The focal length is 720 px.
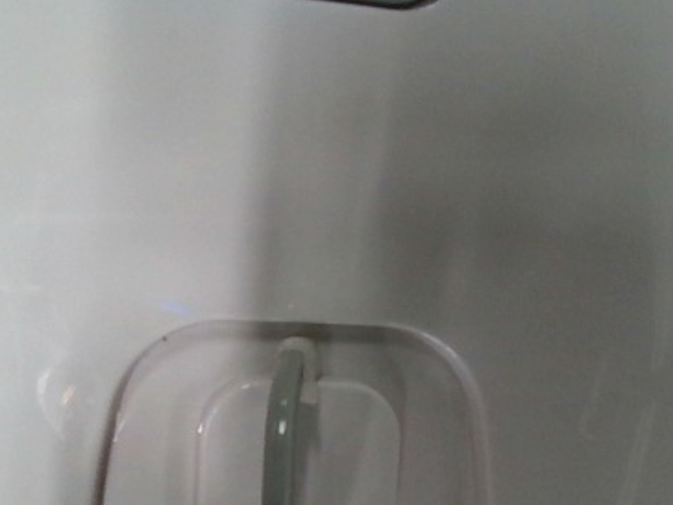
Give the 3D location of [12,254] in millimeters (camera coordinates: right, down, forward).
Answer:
(-90, 1, 197)

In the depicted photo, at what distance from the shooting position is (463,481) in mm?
228

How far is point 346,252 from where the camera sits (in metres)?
0.218

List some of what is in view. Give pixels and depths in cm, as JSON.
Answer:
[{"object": "thin upright handle", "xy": [287, 431], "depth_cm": 16.3}]

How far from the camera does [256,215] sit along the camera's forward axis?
0.691 ft

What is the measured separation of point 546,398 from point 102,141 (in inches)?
6.23

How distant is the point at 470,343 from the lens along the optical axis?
22.8 centimetres

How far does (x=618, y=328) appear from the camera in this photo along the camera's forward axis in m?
0.236

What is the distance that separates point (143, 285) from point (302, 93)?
7.2 centimetres

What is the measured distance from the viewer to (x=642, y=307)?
0.236 meters

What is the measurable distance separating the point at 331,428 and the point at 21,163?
0.116 metres

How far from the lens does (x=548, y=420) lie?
23.3cm

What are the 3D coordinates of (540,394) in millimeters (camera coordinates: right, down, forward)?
(67, 47, 232)

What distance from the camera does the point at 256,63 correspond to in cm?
21.1

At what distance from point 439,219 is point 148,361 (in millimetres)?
98
